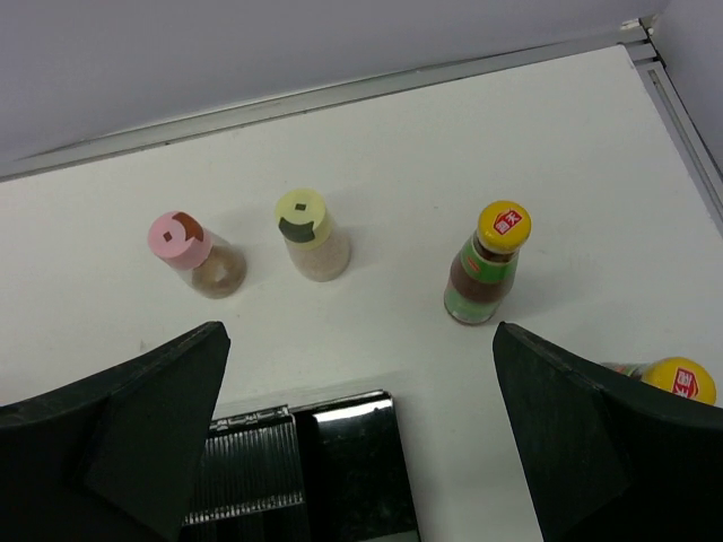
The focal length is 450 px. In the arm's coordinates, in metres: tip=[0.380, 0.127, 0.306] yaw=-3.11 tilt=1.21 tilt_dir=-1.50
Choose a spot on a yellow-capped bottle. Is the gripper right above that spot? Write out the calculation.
Yellow-capped bottle: pixel (482, 270)
Spot straight below the gripper: (396, 399)
Error right in the image ≈ 0.071 m
Error up in the image ≈ 0.079 m
Image right, in the arm's axes = (cos(yaw), sin(yaw)) = (cos(-3.11), sin(-3.11)) = (-1.000, -0.032)
Image up, in the arm's axes = (-sin(yaw), cos(yaw)) = (0.032, -1.000)
Move = error right × image right + error up × image up = 0.071 × (-1.000, -0.032) + 0.079 × (0.032, -1.000) = (-0.068, -0.081) m
Goal = tip + move = (0.380, 0.127) + (-0.068, -0.081) = (0.312, 0.046) m
Length of the move = √((-0.068)² + (-0.081)²) = 0.106 m
Lined up (within 0.02 m)? 0.106 ≥ 0.02, so no
